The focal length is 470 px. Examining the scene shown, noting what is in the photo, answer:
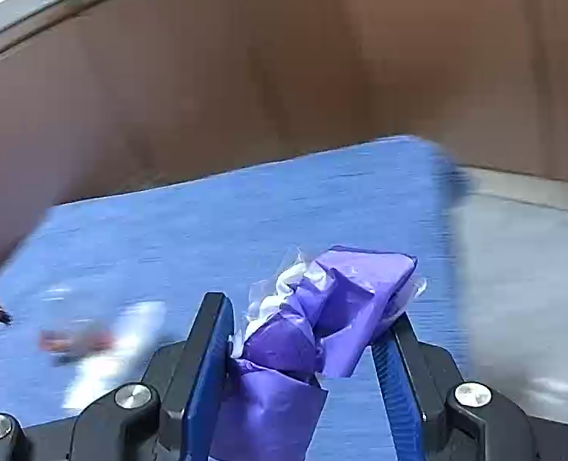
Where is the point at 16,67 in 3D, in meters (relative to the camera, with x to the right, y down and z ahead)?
(-0.411, -0.238, 0.607)

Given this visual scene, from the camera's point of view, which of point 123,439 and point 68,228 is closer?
point 123,439

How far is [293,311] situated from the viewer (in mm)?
112

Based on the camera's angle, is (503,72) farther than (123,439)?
Yes

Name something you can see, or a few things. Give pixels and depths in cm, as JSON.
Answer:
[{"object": "scrunched purple plastic bag", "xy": [308, 337], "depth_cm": 10.8}]

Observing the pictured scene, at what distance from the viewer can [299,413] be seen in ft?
0.349

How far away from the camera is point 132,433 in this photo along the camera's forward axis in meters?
0.072

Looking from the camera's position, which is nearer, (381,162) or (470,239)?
(381,162)

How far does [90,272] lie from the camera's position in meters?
0.508

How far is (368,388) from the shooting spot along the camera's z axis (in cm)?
27.3

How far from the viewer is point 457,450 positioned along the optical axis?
7.0cm

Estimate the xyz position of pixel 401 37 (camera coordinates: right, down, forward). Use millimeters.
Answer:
(261, -429, 973)

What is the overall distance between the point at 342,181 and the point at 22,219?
51.6 centimetres

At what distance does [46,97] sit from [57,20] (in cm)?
12.4

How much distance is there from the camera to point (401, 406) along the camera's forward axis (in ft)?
0.284

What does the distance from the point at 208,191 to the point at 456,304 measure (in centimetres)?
34.4

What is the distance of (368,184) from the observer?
45.0 cm

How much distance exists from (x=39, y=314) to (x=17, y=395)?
0.388 ft
